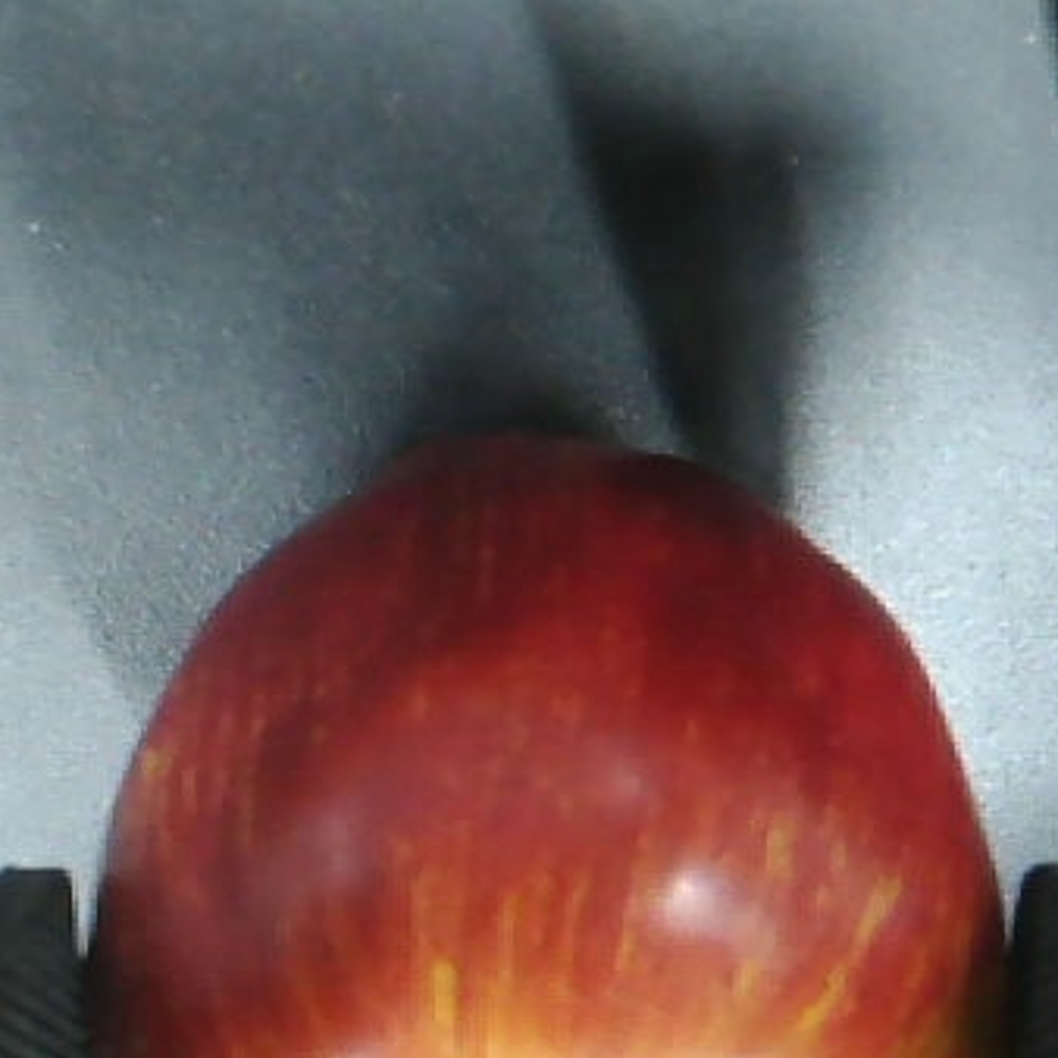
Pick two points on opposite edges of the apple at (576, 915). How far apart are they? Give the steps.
Physical size ≈ 6.0 cm
Opposite edges: (98, 915), (1000, 915)
Apparent size = 1000 - 98 = 902 px
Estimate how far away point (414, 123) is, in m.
0.144
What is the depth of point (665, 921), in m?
0.092
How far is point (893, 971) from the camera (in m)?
0.095
